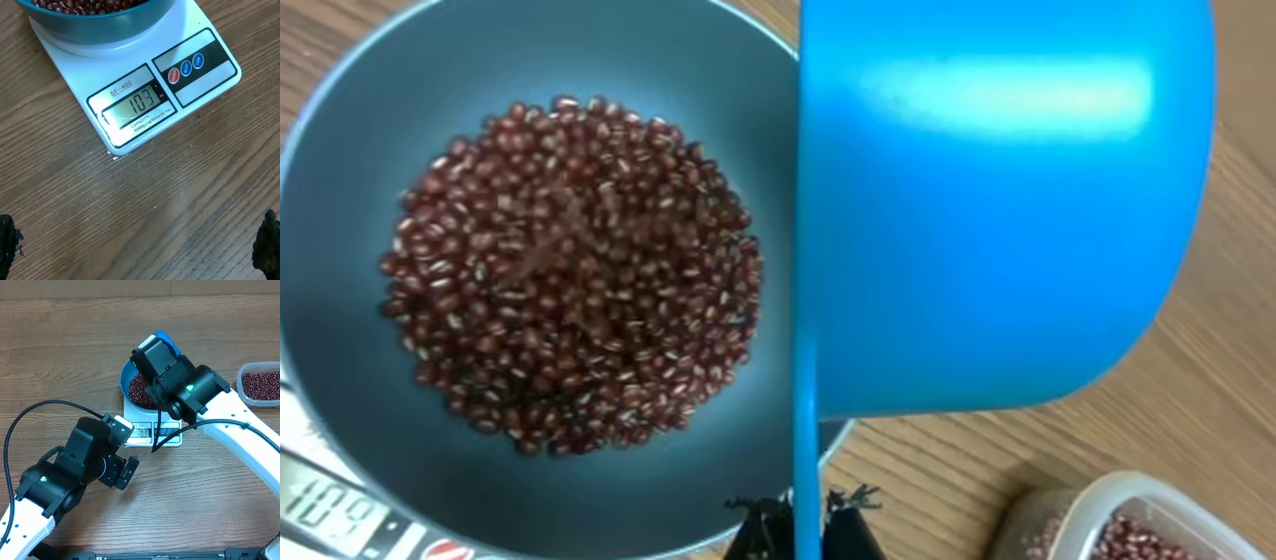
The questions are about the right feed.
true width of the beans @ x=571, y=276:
11.9cm
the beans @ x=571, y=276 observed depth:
22.1cm
